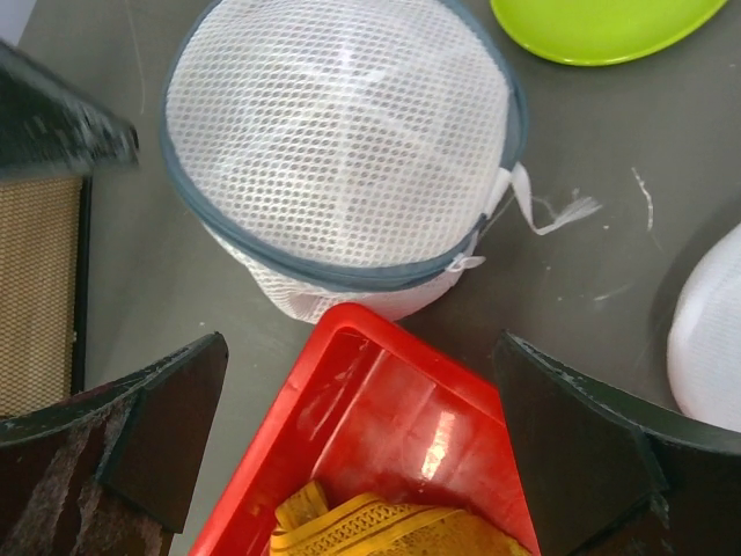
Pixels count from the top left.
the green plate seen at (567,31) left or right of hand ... right
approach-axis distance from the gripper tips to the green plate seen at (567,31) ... 0.24 m
